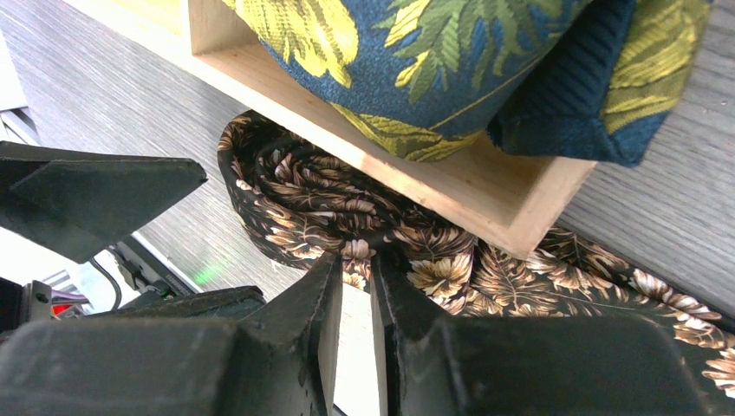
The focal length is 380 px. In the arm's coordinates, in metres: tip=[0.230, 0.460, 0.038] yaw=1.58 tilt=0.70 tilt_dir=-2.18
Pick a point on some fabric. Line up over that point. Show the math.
Fabric: at (555, 74)
Where the gripper would land: (387, 231)
Gap right in the picture: about 0.062 m
Gap up in the picture: about 0.077 m
Picture right, in the arm's axes = (cos(yaw), sin(yaw)) = (cos(1.58), sin(1.58)) = (-0.009, 1.000)
Picture up, in the arm's axes = (-sin(yaw), cos(yaw)) = (-1.000, -0.009)
Move = gap right * picture right + gap up * picture up = 0.062 * (-0.009, 1.000) + 0.077 * (-1.000, -0.009) = (-0.078, 0.061) m
New position = tip + move = (0.230, 0.460) + (-0.078, 0.061) = (0.152, 0.521) m
Length of the move = sqrt((-0.078)^2 + 0.061^2) = 0.099 m
Already lined up (within 0.02 m)? 0.099 >= 0.02, so no
